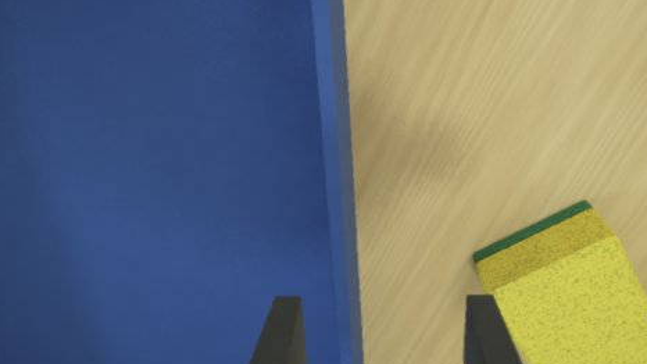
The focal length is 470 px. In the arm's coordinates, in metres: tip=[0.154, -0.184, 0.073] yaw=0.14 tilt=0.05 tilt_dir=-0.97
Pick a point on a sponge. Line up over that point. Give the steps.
Sponge: at (578, 311)
Going straight down, the gripper lands at: (376, 137)
Gap right in the picture ≈ 0.082 m
Gap up in the picture ≈ -0.067 m
Picture right, in the arm's axes = (cos(yaw), sin(yaw)) = (cos(0.14), sin(0.14)) = (0.990, 0.140)
Picture up, in the arm's axes = (-sin(yaw), cos(yaw)) = (-0.140, 0.990)
Move = gap right × picture right + gap up × picture up = 0.082 × (0.990, 0.140) + (-0.067) × (-0.140, 0.990) = (0.091, -0.055) m
New position = tip + move = (0.154, -0.184) + (0.091, -0.055) = (0.245, -0.239) m
Length of the move = √(0.091² + (-0.055)²) = 0.106 m
Lined up before moving (within 0.02 m)? 0.106 ≥ 0.02, so no
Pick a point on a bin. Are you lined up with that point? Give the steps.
Bin: at (131, 128)
Going straight down, the gripper lands at: (376, 137)
Gap right in the picture ≈ -0.099 m
Gap up in the picture ≈ 0.007 m
Picture right, in the arm's axes = (cos(yaw), sin(yaw)) = (cos(0.14), sin(0.14)) = (0.990, 0.140)
Picture up, in the arm's axes = (-sin(yaw), cos(yaw)) = (-0.140, 0.990)
Move = gap right × picture right + gap up × picture up = -0.099 × (0.990, 0.140) + 0.007 × (-0.140, 0.990) = (-0.099, -0.007) m
New position = tip + move = (0.154, -0.184) + (-0.099, -0.007) = (0.055, -0.191) m
Length of the move = √((-0.099)² + (-0.007)²) = 0.099 m
Lined up (within 0.02 m)? 0.099 ≥ 0.02, so no
